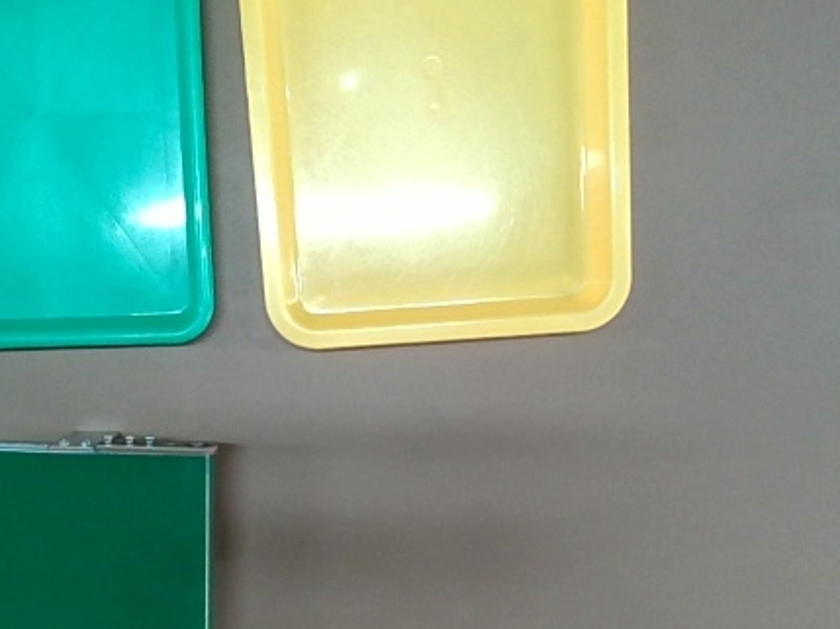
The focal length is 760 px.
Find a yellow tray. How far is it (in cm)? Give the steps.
Location: (441, 104)
Endpoints: (252, 143), (626, 137)
Span in pixels = sqrt((626 - 252)^2 + (143 - 137)^2) = 374 px
Physical span: about 26.4 cm
Distance = focal length * physical span / span in pixels = 760 * 26.4 / 374 = 53.6 cm
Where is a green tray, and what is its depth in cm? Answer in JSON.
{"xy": [22, 83], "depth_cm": 55.0}
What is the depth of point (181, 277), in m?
0.569
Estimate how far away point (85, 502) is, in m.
0.526
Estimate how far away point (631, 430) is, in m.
0.585
